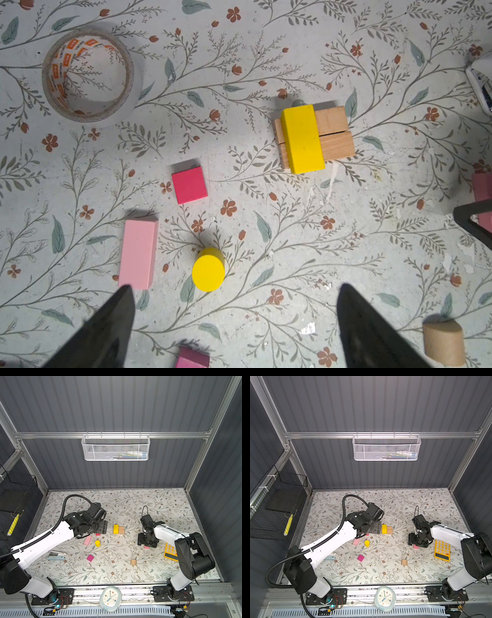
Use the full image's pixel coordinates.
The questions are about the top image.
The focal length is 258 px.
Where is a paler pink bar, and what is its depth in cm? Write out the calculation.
Pixel: (137, 253)
Edges: (122, 249), (155, 253)
Size in pixels = sqrt((155 - 122)^2 + (253 - 249)^2) = 33 px
Actual size ≈ 3.2 cm
Depth = focal length * actual size / size in pixels = 258 * 3.2 / 33 = 25.0 cm
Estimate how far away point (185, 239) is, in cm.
26.4
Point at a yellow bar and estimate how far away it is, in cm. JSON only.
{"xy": [302, 138], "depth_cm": 24.9}
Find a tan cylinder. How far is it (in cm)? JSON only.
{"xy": [443, 342], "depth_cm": 24.7}
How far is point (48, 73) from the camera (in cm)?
25.3
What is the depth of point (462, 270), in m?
0.269
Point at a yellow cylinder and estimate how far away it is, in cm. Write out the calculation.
Pixel: (208, 269)
Edges: (193, 264), (225, 275)
Size in pixels = sqrt((225 - 193)^2 + (275 - 264)^2) = 34 px
Actual size ≈ 3.0 cm
Depth = focal length * actual size / size in pixels = 258 * 3.0 / 34 = 22.8 cm
